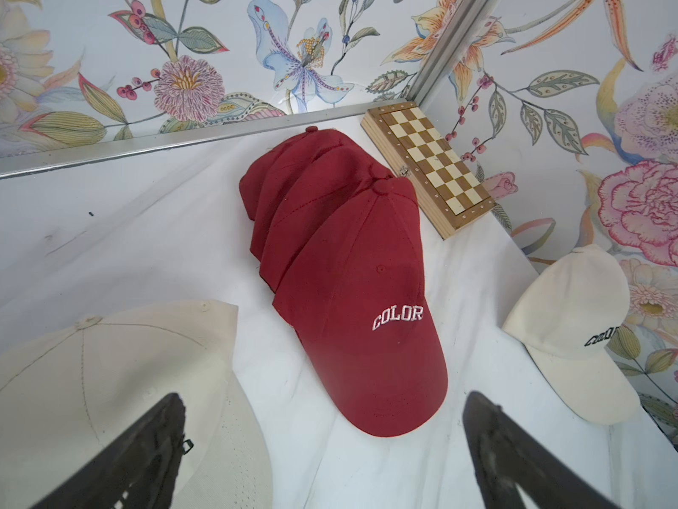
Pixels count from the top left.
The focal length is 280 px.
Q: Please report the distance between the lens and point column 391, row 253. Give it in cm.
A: 23.9
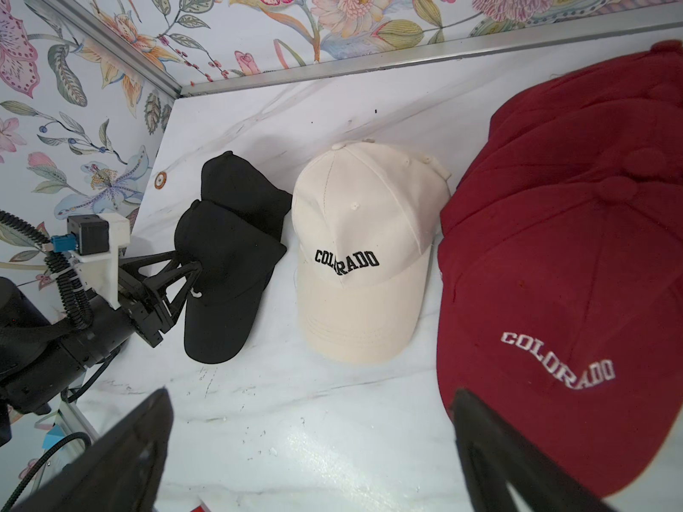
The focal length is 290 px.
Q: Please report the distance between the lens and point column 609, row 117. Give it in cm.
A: 19.7
